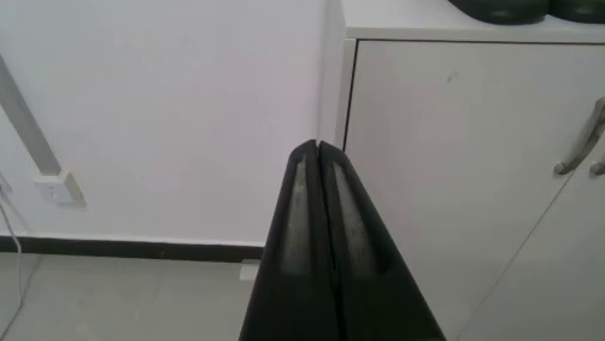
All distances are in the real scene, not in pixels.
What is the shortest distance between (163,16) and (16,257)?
862 millimetres

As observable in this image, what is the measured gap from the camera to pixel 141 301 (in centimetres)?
98.5

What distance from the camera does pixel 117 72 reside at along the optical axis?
704 mm

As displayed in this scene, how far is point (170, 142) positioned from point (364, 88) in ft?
1.810

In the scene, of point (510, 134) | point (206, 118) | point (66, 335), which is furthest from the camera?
point (66, 335)

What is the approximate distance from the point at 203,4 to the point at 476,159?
0.477 meters

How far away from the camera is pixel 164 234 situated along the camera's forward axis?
101.8cm

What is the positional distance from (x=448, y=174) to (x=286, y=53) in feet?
1.182

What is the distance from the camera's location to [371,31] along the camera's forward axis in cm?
33.8

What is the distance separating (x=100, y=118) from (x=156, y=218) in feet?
1.010

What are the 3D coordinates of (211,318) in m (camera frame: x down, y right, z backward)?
(0.372, -0.231, -0.967)

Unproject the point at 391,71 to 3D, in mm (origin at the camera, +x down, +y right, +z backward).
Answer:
(-91, 80, -366)

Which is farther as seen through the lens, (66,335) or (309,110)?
(66,335)

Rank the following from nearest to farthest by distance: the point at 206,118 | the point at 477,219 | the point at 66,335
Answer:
the point at 477,219, the point at 206,118, the point at 66,335

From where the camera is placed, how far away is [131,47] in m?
0.674

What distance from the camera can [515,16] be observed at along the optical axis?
13.36 inches

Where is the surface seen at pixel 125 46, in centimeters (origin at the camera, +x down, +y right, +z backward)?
(-21.8, -31.2, -67.2)

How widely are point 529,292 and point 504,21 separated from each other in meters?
0.504

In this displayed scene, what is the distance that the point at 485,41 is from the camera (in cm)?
35.3

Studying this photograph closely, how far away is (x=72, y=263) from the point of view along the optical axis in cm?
104.2

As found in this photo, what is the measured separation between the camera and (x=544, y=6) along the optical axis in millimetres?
344

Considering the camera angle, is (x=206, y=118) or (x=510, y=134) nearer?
(x=510, y=134)

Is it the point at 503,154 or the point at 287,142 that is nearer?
the point at 503,154
